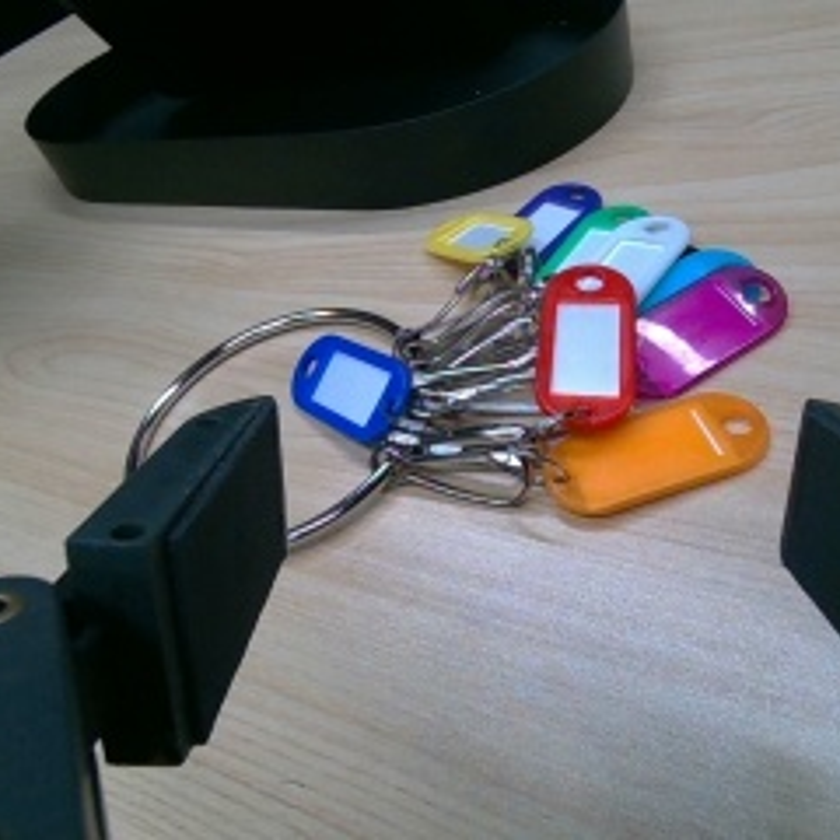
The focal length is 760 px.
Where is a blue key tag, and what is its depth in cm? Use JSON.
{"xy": [351, 379], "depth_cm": 18.7}
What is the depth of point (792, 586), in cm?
13.3
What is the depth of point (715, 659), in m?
0.13
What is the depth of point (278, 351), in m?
0.22
